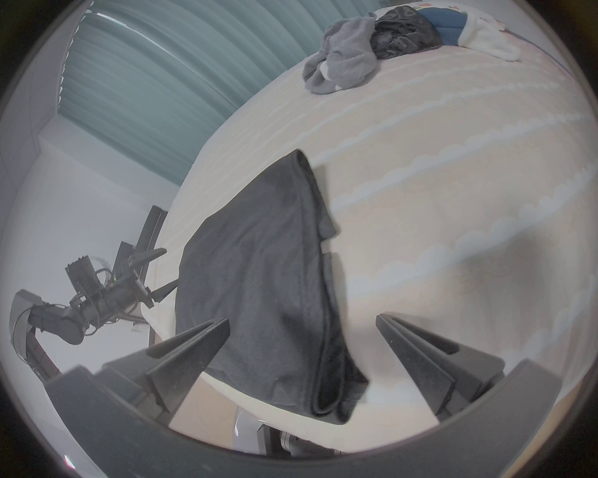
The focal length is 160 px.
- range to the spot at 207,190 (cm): 42
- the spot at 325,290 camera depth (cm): 12
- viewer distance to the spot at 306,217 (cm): 14
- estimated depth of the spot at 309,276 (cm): 12
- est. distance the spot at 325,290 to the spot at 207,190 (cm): 46
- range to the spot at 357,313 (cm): 10
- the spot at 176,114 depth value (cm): 114
